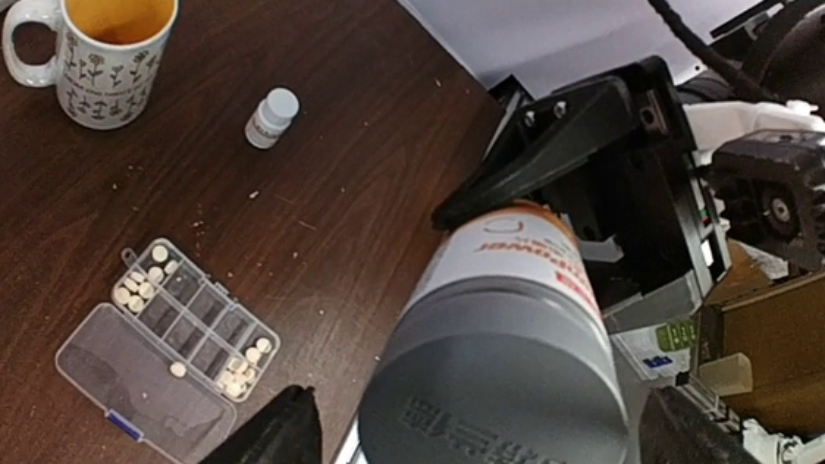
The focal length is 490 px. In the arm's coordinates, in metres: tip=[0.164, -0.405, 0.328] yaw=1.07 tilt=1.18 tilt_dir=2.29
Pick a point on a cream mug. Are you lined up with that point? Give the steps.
Cream mug: at (113, 13)
Spot straight below the gripper: (482, 417)
Offset right in the image ≈ -0.175 m
Offset up in the image ≈ 0.258 m
Image right, in the arm's axes = (cos(yaw), sin(yaw)) = (cos(1.07), sin(1.07)) = (0.480, 0.877)
Image up, in the arm's axes = (-sin(yaw), cos(yaw)) = (-0.877, 0.480)
Move = offset right × image right + offset up × image up = -0.175 × (0.480, 0.877) + 0.258 × (-0.877, 0.480) = (-0.310, -0.030) m
Goal = tip + move = (0.164, -0.405) + (-0.310, -0.030) = (-0.146, -0.435) m
Distance to move = √((-0.310)² + (-0.030)²) = 0.311 m
Lined up (within 0.02 m)? 0.311 ≥ 0.02, so no
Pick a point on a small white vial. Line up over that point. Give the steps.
Small white vial: at (276, 110)
Spot straight below the gripper: (482, 417)
Offset right in the image ≈ -0.012 m
Offset up in the image ≈ 0.250 m
Image right, in the arm's axes = (cos(yaw), sin(yaw)) = (cos(1.07), sin(1.07)) = (0.480, 0.877)
Image up, in the arm's axes = (-sin(yaw), cos(yaw)) = (-0.877, 0.480)
Move = offset right × image right + offset up × image up = -0.012 × (0.480, 0.877) + 0.250 × (-0.877, 0.480) = (-0.225, 0.109) m
Goal = tip + move = (0.164, -0.405) + (-0.225, 0.109) = (-0.061, -0.296) m
Distance to move = √((-0.225)² + 0.109²) = 0.250 m
Lined up before moving (within 0.02 m)? 0.250 ≥ 0.02, so no
